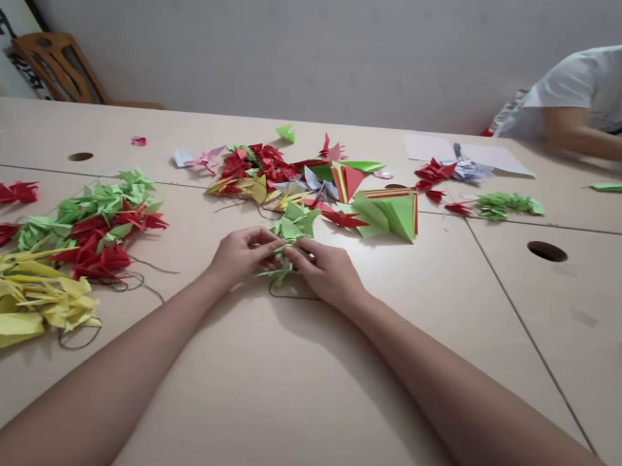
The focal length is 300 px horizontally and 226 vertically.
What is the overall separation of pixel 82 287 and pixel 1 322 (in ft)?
0.28

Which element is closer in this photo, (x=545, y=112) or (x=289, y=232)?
(x=289, y=232)

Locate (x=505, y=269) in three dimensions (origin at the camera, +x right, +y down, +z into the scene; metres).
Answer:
(0.288, 0.070, 0.506)

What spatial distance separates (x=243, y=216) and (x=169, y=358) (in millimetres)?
305

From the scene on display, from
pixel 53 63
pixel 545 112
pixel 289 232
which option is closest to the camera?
pixel 289 232

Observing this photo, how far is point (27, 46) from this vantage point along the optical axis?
133.9 centimetres

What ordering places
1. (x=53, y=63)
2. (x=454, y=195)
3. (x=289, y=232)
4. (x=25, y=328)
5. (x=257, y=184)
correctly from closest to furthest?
(x=25, y=328), (x=289, y=232), (x=257, y=184), (x=454, y=195), (x=53, y=63)

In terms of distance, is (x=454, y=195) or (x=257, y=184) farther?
(x=454, y=195)

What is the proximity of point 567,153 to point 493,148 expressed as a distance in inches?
7.47

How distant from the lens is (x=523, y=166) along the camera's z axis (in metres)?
0.84

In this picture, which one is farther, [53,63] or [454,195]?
[53,63]

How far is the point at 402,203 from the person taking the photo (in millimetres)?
528

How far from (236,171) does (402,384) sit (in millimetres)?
492

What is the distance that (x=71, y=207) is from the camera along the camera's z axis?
1.318 ft

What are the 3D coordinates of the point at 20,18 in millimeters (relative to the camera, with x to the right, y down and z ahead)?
(-1529, -1504, 1270)

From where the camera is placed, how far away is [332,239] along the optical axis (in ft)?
1.65

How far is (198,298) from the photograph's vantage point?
0.33 meters

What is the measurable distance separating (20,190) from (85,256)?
0.920ft

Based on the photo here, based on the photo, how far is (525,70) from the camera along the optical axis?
5.861ft

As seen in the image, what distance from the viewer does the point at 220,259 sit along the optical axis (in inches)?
13.96

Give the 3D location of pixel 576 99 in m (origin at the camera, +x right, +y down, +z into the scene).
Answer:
(0.692, -0.470, 0.868)

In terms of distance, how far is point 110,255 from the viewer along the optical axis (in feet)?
1.23

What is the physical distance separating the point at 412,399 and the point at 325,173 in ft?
1.56
